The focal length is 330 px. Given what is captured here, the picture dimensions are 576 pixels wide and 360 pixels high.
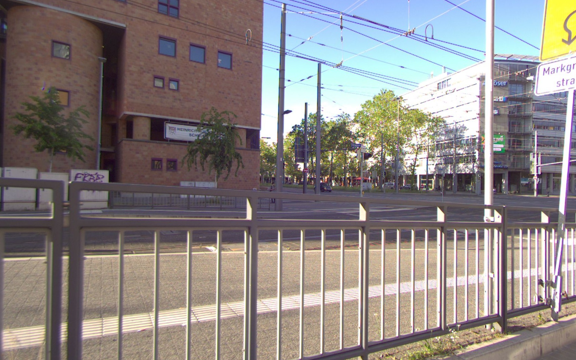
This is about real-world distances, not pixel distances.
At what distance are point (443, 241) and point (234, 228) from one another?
5.47 metres

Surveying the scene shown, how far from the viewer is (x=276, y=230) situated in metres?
9.19

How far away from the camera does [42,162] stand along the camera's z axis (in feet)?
79.3

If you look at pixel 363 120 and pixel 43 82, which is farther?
pixel 363 120

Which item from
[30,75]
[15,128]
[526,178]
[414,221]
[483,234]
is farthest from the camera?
[526,178]

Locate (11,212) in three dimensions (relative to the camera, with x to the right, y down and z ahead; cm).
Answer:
(-758, 85, 945)

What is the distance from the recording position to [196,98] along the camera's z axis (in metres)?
29.9

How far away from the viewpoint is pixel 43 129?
19553 mm

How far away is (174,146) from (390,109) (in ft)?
150

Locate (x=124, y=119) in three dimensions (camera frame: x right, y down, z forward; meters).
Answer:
(-14.53, -5.22, 30.30)

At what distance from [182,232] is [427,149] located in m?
62.7

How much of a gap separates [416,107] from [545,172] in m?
30.3

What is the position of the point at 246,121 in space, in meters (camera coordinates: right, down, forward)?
(-4.03, -5.38, 32.42)

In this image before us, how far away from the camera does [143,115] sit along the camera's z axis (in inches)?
1097

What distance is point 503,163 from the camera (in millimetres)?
62189

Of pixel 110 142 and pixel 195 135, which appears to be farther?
pixel 110 142

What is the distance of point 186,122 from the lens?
103ft

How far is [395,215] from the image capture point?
13.7 meters

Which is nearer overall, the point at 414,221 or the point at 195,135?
the point at 414,221

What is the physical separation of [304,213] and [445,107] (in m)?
69.5

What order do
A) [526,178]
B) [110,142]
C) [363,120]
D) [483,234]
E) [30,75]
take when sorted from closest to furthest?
[483,234]
[30,75]
[110,142]
[363,120]
[526,178]

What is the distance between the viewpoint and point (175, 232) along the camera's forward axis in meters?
8.61

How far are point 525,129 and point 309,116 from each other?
4181 centimetres
